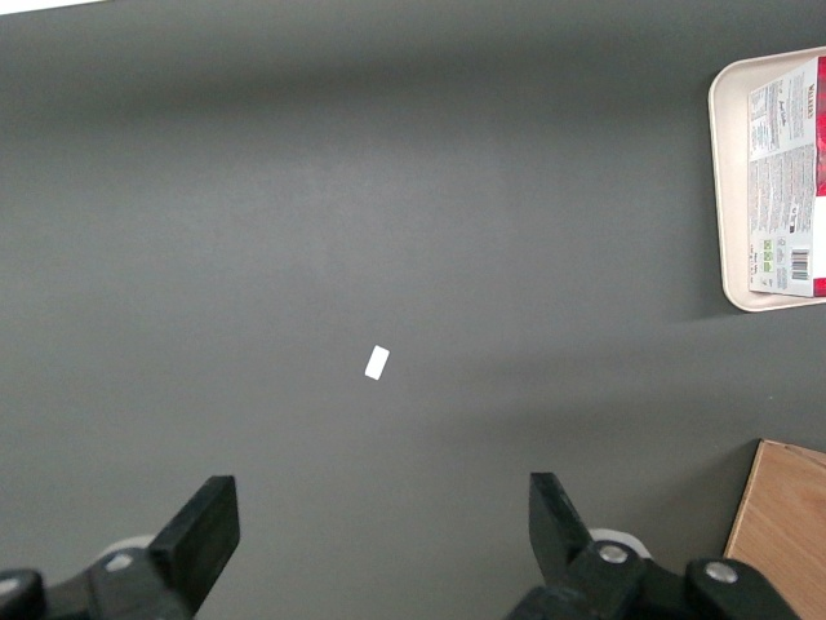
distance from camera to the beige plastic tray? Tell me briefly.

Maybe 52.2cm.

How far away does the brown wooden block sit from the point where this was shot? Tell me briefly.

Looks like 51.6cm.

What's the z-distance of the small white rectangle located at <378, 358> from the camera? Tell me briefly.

Looks like 57.7cm.

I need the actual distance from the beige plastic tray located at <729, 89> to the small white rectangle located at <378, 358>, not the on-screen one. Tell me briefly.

About 47.3cm, straight-line.

